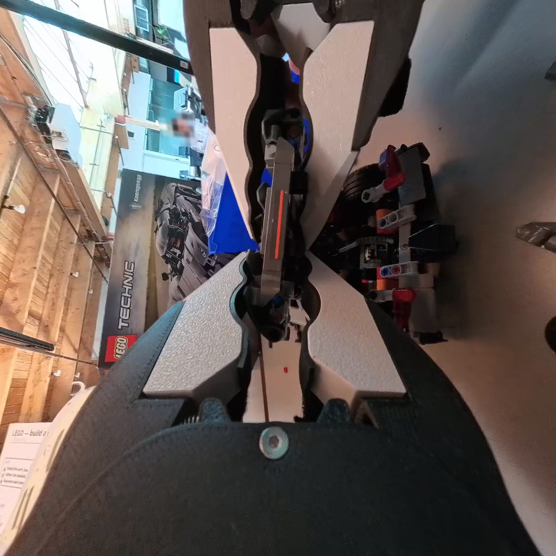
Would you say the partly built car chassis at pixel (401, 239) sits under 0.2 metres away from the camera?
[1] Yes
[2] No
1

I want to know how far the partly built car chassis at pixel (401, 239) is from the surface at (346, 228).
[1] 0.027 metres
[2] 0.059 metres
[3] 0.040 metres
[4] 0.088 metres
3

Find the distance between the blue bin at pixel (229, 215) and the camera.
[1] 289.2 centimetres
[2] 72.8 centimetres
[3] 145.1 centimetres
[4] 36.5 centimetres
4

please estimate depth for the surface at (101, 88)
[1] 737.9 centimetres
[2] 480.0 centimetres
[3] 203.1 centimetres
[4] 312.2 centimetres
2

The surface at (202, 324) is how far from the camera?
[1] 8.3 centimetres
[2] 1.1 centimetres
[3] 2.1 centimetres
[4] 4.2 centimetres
1

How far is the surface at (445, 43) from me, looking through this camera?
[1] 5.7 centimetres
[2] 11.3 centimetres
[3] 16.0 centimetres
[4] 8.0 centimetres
3

